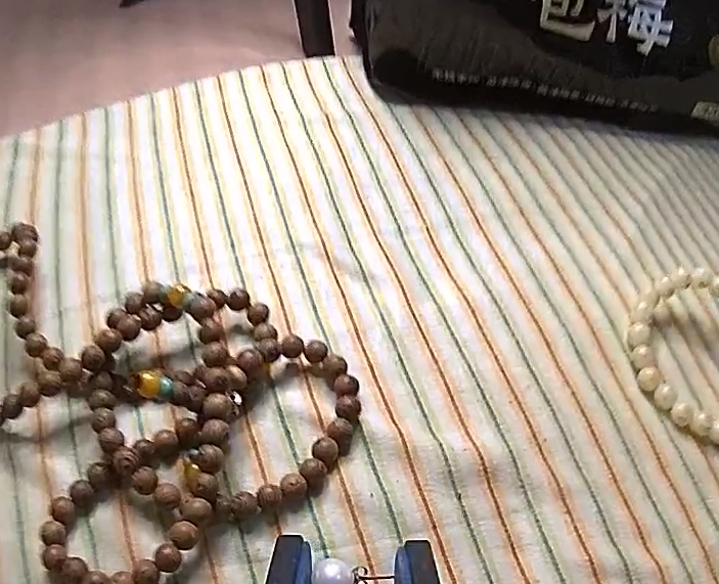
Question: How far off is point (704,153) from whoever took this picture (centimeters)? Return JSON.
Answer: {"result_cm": 27.3}

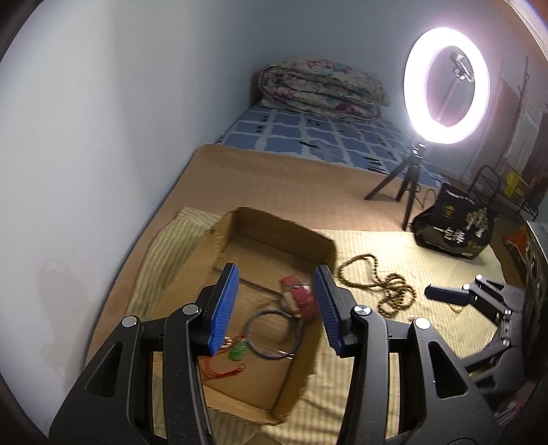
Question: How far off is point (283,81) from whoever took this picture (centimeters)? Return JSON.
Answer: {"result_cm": 92.6}

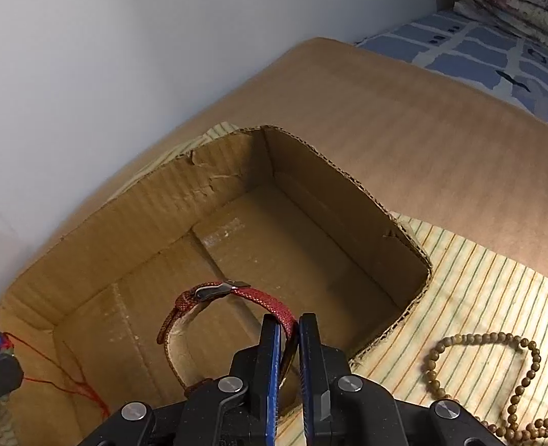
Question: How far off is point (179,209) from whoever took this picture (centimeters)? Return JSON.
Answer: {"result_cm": 23.3}

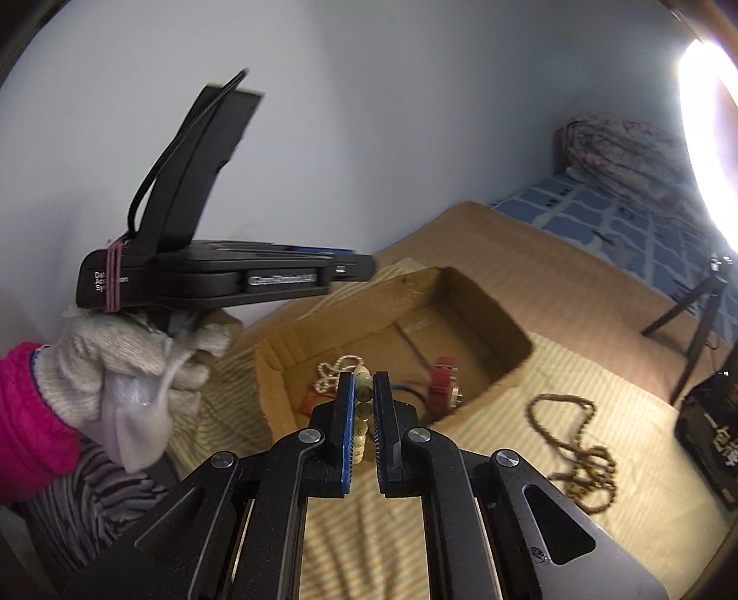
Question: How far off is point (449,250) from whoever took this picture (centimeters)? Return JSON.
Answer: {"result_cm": 48.3}

